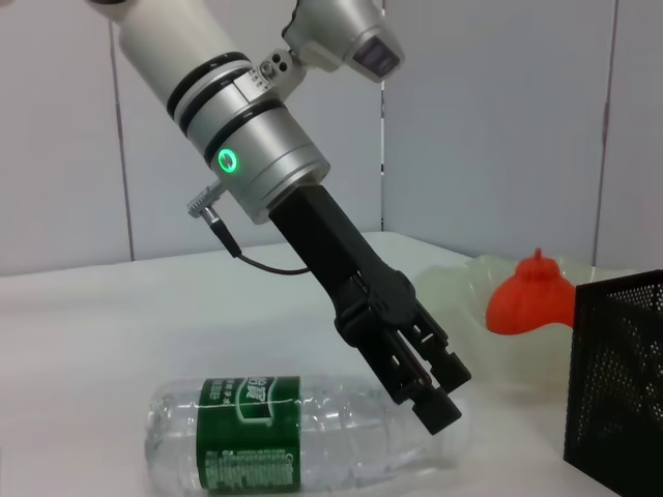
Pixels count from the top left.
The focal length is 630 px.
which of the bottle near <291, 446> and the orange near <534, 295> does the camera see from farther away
orange
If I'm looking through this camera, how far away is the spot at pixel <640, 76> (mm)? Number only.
622
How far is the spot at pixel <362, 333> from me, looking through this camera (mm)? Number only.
330
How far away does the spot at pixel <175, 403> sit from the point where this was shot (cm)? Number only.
34.9
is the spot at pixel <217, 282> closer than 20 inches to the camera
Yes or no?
no
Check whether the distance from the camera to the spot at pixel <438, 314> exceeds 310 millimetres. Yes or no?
yes
